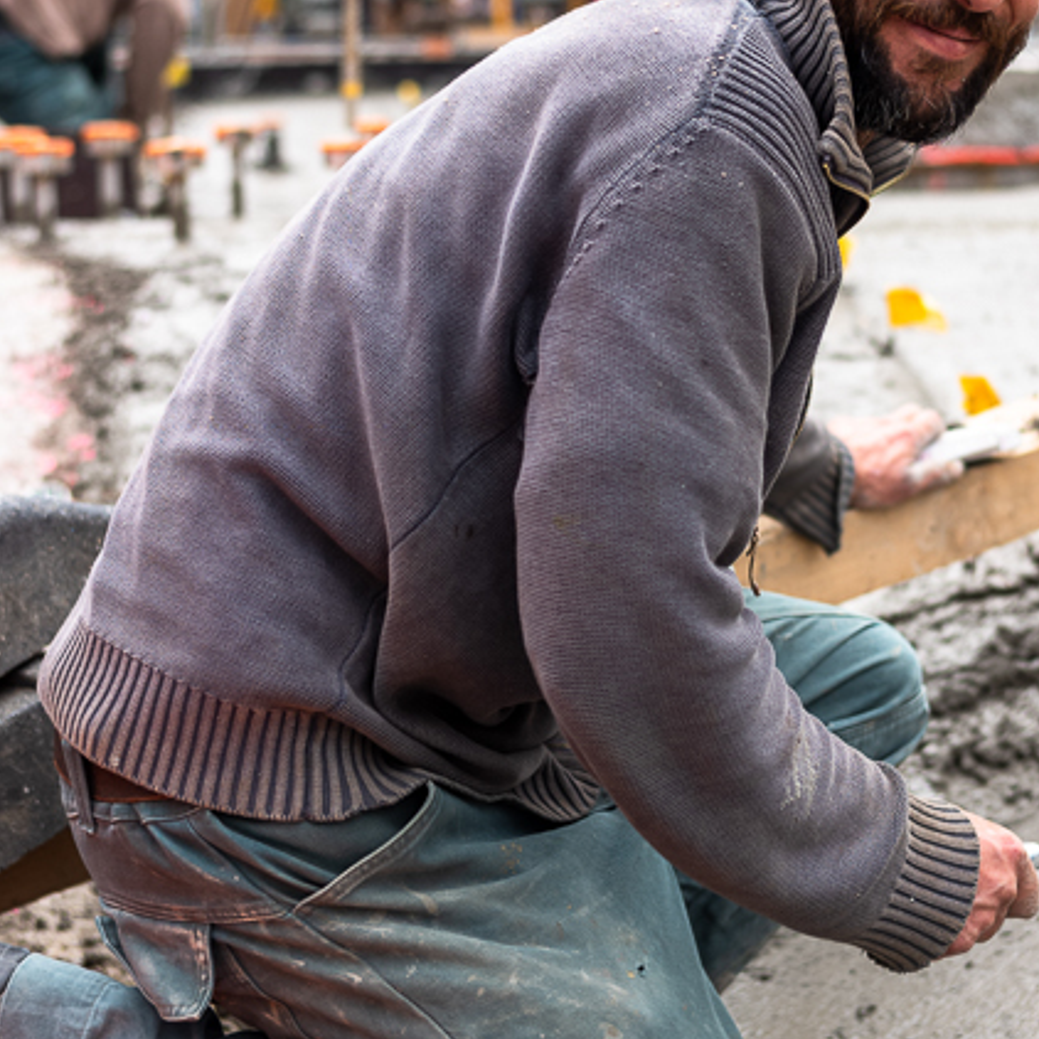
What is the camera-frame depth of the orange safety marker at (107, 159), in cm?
558.6
